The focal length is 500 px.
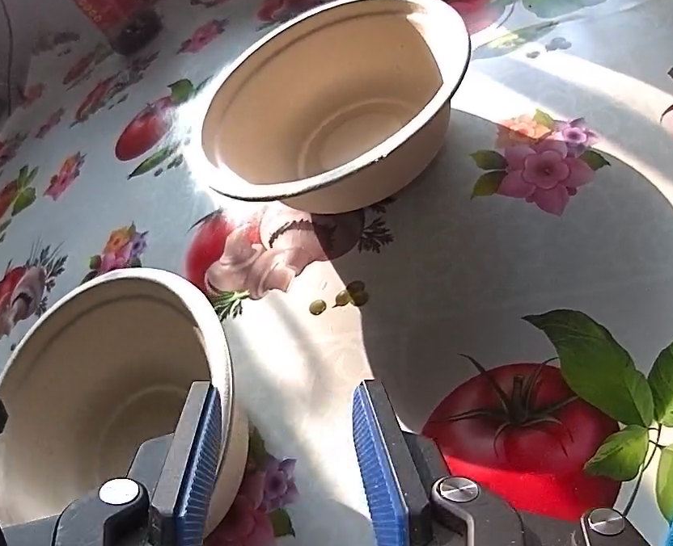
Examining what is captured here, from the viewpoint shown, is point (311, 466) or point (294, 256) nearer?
point (311, 466)

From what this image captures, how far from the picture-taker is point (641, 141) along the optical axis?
175 millimetres

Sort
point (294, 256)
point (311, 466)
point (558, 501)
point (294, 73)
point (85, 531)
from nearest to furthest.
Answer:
point (85, 531)
point (558, 501)
point (311, 466)
point (294, 256)
point (294, 73)

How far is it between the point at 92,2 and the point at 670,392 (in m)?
0.58

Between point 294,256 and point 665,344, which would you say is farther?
point 294,256

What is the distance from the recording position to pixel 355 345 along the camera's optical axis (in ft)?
0.62

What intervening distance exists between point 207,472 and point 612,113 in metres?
0.21

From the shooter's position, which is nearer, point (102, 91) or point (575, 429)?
point (575, 429)

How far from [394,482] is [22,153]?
2.026 ft

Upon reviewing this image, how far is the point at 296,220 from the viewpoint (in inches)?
9.37

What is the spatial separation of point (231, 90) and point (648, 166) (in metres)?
0.20

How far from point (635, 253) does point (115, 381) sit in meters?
0.22

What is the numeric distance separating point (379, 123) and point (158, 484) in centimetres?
20.2

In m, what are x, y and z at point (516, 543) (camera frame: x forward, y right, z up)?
(0.064, 0.028, -0.040)

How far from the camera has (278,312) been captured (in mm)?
215

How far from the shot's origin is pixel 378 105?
0.807 ft

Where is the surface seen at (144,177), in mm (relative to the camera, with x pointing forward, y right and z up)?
(330, -135, 68)

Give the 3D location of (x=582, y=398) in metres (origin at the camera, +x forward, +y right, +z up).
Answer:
(0.142, 0.079, -0.040)

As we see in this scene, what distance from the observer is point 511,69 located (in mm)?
227

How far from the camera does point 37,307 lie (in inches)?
12.36

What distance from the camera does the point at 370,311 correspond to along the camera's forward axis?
0.20 metres

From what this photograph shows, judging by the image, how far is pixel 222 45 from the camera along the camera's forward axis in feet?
1.27

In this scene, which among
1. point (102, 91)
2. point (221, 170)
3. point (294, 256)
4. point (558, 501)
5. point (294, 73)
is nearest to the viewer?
point (558, 501)
